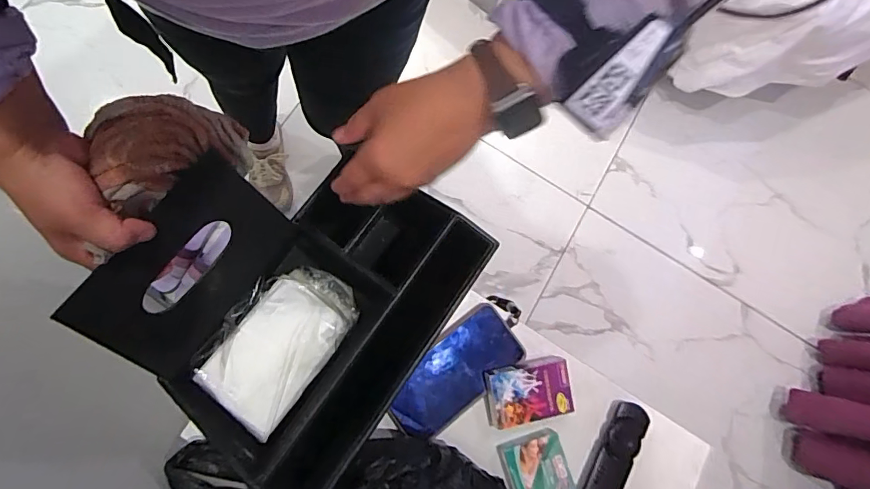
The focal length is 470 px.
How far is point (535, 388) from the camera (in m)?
0.499
